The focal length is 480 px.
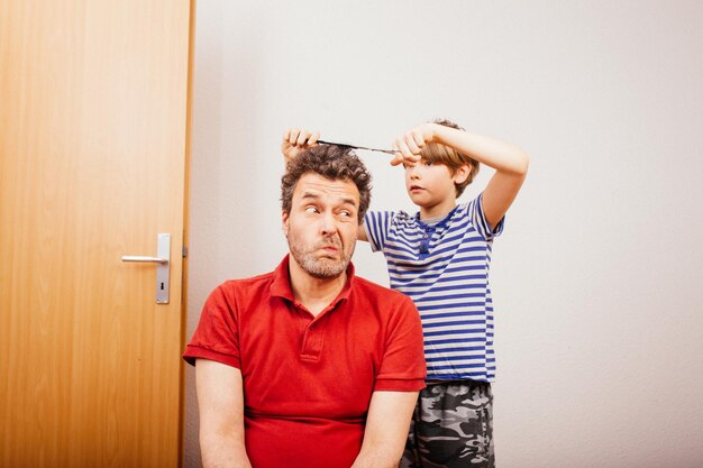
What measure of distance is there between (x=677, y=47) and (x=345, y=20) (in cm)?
158

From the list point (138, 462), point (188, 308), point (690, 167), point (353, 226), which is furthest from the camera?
point (690, 167)

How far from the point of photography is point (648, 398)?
7.19ft

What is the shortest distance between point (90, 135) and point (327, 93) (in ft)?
2.95

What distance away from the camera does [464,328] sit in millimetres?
1325

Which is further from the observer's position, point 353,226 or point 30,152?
point 30,152

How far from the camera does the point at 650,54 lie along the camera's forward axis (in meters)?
2.25

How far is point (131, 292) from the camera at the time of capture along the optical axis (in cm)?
164

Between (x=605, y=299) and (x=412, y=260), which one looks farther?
(x=605, y=299)

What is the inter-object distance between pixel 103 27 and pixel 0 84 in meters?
0.40

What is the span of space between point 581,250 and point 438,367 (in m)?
1.16

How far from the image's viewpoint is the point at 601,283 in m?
2.16

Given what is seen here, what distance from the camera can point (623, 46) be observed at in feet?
7.29

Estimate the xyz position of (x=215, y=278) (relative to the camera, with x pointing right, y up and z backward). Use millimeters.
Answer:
(-543, -179, -1925)

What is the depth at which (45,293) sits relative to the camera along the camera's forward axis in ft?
5.34

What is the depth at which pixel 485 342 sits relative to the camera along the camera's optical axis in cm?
133

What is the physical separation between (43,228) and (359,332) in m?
1.18

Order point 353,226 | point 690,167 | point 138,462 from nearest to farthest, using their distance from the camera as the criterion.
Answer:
point 353,226 → point 138,462 → point 690,167

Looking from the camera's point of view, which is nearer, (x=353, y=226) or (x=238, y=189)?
(x=353, y=226)

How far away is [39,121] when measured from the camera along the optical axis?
65.2 inches

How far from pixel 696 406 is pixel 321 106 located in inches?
86.2

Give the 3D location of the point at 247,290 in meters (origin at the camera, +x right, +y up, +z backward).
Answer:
(-0.27, -0.14, -1.24)

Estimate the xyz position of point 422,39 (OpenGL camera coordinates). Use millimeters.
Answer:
(305, 831, -2068)
